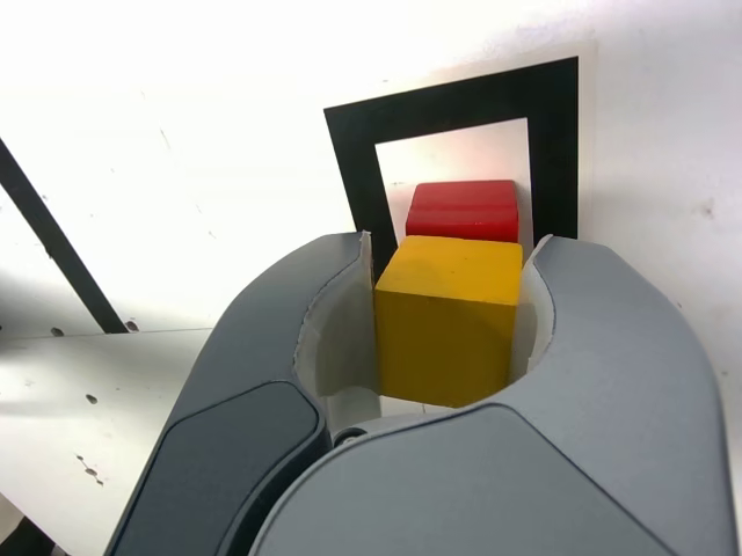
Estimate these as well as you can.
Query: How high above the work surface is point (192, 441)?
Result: 5.9 in.
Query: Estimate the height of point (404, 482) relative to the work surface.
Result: 6.1 in.
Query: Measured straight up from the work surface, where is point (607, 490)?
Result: 6.0 in.
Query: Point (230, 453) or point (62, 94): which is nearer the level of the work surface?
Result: Point (62, 94).
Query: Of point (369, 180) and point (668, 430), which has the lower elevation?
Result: Point (369, 180).
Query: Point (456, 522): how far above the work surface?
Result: 6.3 in.
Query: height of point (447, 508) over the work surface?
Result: 6.2 in.
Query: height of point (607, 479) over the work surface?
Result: 6.0 in.
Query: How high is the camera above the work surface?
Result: 7.4 in.
